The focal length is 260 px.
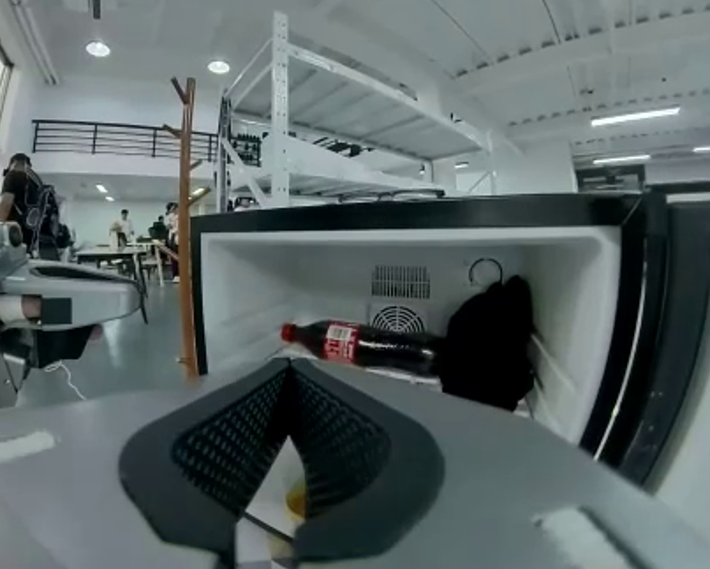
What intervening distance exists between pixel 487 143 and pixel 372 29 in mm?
1329

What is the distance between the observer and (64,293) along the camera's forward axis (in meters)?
0.11

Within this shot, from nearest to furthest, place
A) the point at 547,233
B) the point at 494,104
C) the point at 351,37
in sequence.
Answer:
the point at 547,233 → the point at 351,37 → the point at 494,104

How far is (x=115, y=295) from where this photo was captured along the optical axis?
0.15 meters

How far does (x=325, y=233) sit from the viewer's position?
0.707 feet

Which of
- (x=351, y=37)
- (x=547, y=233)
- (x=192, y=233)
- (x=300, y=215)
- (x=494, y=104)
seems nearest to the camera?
(x=547, y=233)

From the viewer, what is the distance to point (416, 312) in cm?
40.8

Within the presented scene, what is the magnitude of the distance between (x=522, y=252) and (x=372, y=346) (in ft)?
0.77

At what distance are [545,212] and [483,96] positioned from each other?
381.8 centimetres

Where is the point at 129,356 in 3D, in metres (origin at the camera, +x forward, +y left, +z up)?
(1.551, 1.616, -0.624)

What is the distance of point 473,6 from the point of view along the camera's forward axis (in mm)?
1326

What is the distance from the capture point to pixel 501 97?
2.81 metres

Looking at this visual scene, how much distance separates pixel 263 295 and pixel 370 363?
181 millimetres

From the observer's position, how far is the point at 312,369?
10.3 cm

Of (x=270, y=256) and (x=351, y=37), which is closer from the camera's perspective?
(x=270, y=256)

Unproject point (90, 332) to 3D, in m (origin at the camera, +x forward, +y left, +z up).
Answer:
(0.158, 0.214, -0.052)

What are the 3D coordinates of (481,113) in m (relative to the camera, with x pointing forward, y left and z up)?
(3.122, -1.857, 2.229)

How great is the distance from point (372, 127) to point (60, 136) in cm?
680.9

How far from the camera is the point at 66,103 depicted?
2.72m

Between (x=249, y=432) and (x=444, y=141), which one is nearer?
(x=249, y=432)

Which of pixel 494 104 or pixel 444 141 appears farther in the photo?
pixel 494 104

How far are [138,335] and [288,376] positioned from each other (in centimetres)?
258.9

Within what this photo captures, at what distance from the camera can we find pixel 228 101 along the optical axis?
1017 mm
